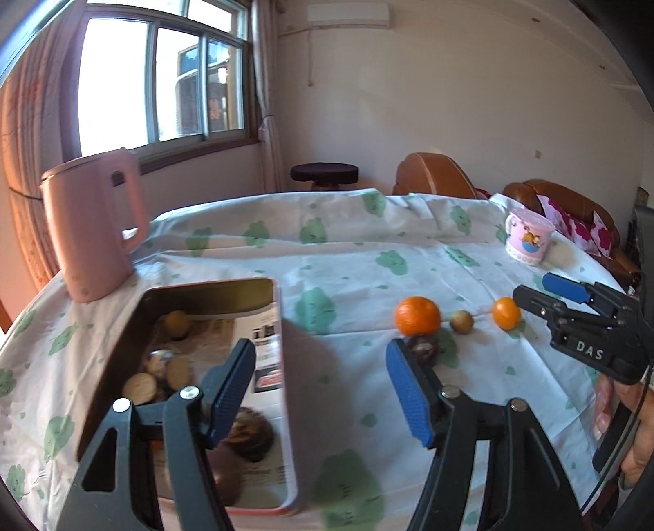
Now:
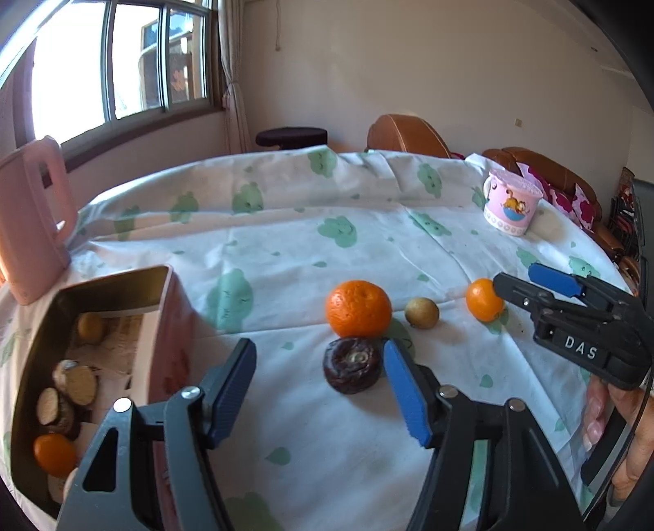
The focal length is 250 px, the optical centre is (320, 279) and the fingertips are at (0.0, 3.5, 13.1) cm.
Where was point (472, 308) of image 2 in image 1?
[497, 319]
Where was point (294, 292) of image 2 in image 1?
[366, 306]
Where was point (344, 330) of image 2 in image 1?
[410, 330]
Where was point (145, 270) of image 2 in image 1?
[243, 281]
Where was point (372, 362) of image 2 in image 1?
[433, 349]
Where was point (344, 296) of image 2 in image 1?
[411, 305]
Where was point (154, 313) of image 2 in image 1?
[247, 318]
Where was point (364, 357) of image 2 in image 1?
[427, 346]
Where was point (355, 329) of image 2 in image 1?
[419, 328]
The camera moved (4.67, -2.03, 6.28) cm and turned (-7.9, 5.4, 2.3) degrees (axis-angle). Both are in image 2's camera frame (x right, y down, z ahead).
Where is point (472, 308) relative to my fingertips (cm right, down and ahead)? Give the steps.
Same point in image 1: (497, 319)
Lens distortion: too large to triangulate
Estimated depth ≈ 18.7 cm
Right of the camera ≈ 13.2 cm
Down from the camera ≈ 2.5 cm
From the fingertips = (right, down, depth) - fingertips = (13.2, 2.5, 18.7) - (0.0, 3.5, 13.1) = (13.2, -1.0, 5.6) cm
Between the fingers? no
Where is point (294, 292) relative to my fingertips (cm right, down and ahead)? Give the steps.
Same point in image 1: (366, 306)
Lens distortion: small
Without the rotation = (366, 306) rotated by (7.9, -5.4, -2.3) degrees = (342, 270)
Parallax in x = 342 - 294 = 48 px
Pixels from centre = 342 - 320 = 22 px
Depth = (focal length · move right - pixels from centre · move ahead) / parallax = (250 · 4.67 - 22 · 6.28) / 48 = (1167.5 - 138.16) / 48 = 1029.34 / 48 = 21.4 cm
Right of the camera = (x - centre x) · depth / focal length = (294 - 320) · 21.4 / 250 = -2.2 cm
Down from the camera = (y - centre y) · depth / focal length = (292 - 279) · 21.4 / 250 = 1.1 cm
From the fingertips = (right, down, depth) - fingertips = (-2.2, 1.1, 21.4) - (0.0, 3.5, 13.1) = (-2.2, -2.4, 8.3) cm
Between the fingers? no
